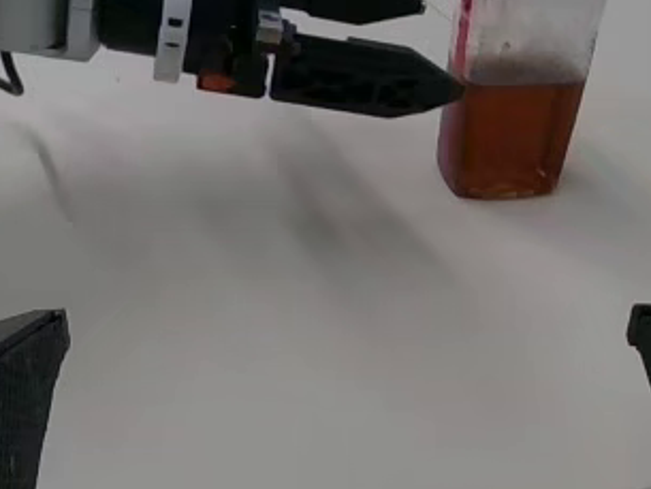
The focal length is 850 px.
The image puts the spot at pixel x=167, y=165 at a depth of 41 centimeters.
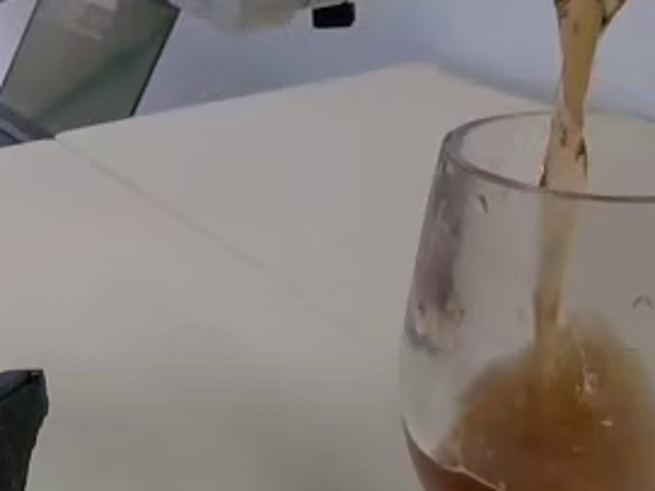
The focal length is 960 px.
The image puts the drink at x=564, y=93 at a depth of 20 centimeters.
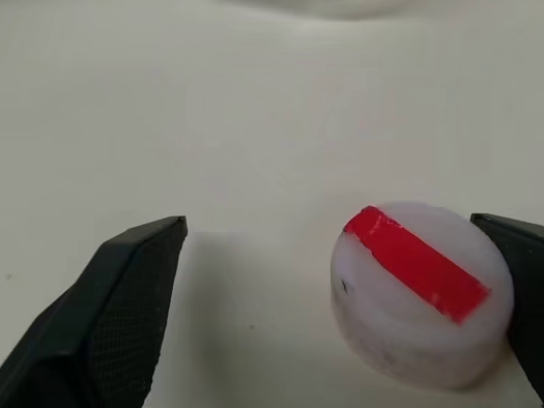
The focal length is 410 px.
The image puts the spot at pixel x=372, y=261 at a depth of 8 centimeters.
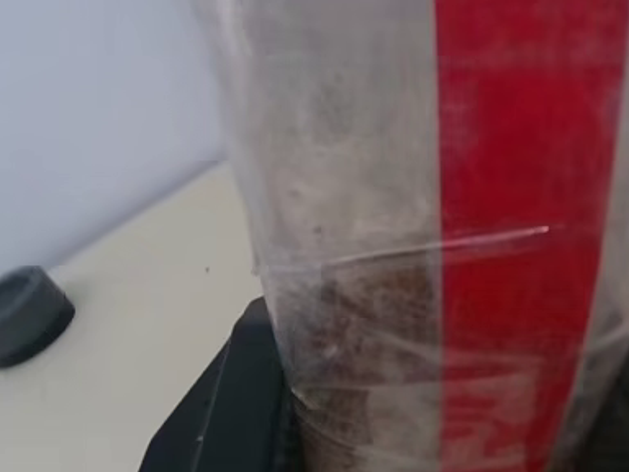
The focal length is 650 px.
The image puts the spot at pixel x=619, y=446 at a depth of 6 centimeters.
